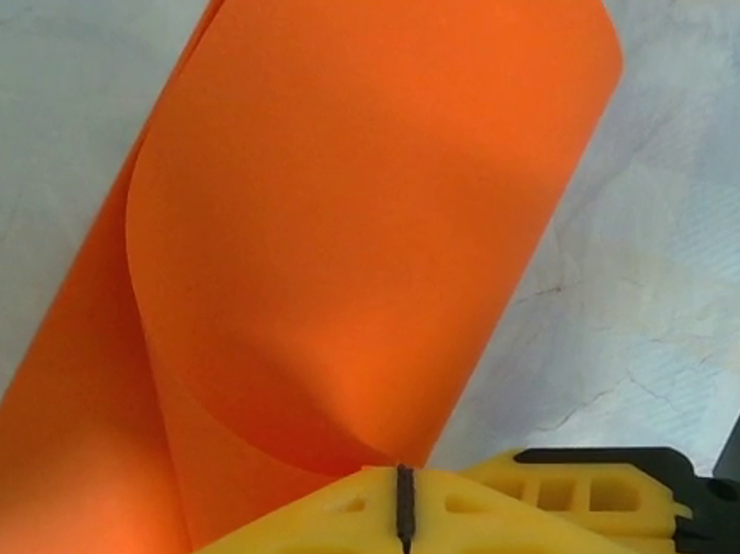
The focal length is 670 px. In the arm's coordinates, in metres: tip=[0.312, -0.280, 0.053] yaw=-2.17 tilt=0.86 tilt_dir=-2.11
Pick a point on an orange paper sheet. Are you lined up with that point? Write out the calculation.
Orange paper sheet: pixel (268, 324)
Spot straight below the gripper: (261, 416)
Gap right in the image ≈ 0.003 m
Gap up in the image ≈ 0.017 m
Image right, in the arm's axes = (cos(yaw), sin(yaw)) = (cos(-2.17), sin(-2.17)) = (-0.564, -0.826)
Image up, in the arm's axes = (-sin(yaw), cos(yaw)) = (0.826, -0.564)
Move = gap right · image right + gap up · image up = 0.003 · (-0.564, -0.826) + 0.017 · (0.826, -0.564) = (0.012, -0.012) m
New position = tip + move = (0.312, -0.280) + (0.012, -0.012) = (0.324, -0.292) m
Length of the move = √(0.012² + (-0.012)²) = 0.017 m
Lined up (within 0.02 m)? 0.017 < 0.02, so yes
